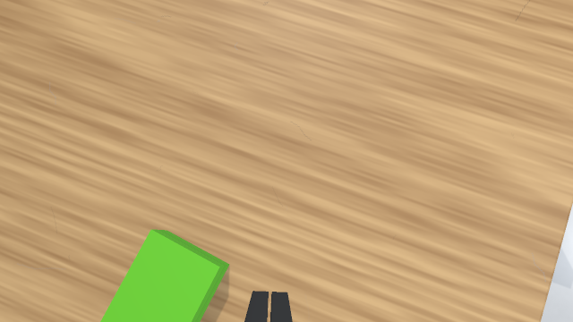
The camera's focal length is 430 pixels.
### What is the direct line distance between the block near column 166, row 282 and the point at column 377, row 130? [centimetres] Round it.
16 cm.

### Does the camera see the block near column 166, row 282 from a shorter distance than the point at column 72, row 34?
Yep.

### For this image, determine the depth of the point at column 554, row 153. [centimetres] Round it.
27 cm.

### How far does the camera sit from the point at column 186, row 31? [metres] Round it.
0.30 m.

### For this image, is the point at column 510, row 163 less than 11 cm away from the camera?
Nope.

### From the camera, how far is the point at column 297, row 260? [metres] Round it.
0.27 m.

